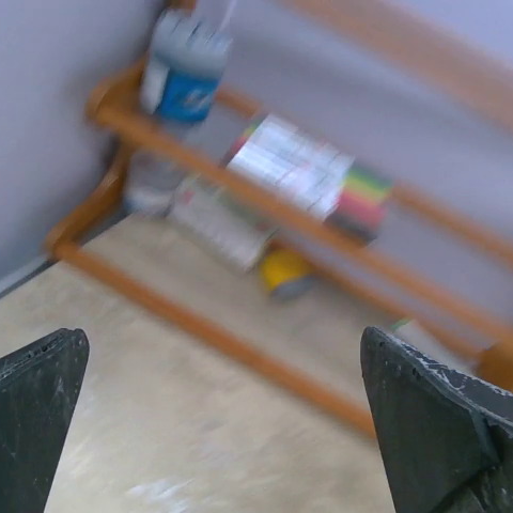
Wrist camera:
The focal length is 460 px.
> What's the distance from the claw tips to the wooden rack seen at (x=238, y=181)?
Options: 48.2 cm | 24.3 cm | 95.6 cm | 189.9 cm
24.3 cm
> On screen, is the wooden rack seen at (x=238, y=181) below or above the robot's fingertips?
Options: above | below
above
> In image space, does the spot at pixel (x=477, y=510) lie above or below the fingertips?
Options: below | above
below
